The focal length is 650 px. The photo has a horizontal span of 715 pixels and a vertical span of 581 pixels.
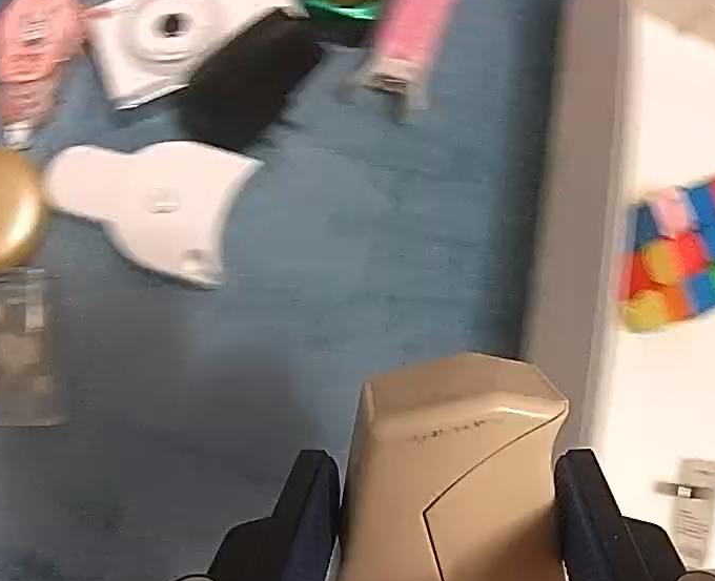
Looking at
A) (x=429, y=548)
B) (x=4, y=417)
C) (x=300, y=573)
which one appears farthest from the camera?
(x=4, y=417)

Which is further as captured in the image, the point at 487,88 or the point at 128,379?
the point at 487,88

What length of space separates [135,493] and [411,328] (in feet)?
0.449

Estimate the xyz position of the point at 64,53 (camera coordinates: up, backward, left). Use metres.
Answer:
(0.104, -0.253, 0.132)

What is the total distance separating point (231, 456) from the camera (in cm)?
25.5

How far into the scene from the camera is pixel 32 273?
251 millimetres

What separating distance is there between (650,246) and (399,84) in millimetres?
130

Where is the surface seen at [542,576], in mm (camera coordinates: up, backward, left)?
(-53, -108, -33)

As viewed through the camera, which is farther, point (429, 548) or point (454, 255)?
point (454, 255)

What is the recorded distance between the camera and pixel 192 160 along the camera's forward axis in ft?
0.826

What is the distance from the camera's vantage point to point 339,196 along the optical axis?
278mm

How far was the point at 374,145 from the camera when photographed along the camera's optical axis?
11.18 inches

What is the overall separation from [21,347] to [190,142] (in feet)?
0.373

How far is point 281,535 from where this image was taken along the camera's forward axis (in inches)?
3.51

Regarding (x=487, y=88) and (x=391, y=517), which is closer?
(x=391, y=517)

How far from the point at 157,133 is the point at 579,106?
186mm

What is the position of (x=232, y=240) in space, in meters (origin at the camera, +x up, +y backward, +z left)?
(0.021, -0.268, 0.053)

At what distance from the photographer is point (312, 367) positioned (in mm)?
267

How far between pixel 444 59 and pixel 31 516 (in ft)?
0.915

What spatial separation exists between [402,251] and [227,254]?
7.5 cm

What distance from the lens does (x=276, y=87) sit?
0.813ft

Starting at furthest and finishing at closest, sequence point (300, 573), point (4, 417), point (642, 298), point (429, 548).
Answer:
point (642, 298) → point (4, 417) → point (429, 548) → point (300, 573)

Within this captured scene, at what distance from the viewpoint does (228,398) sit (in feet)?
0.849
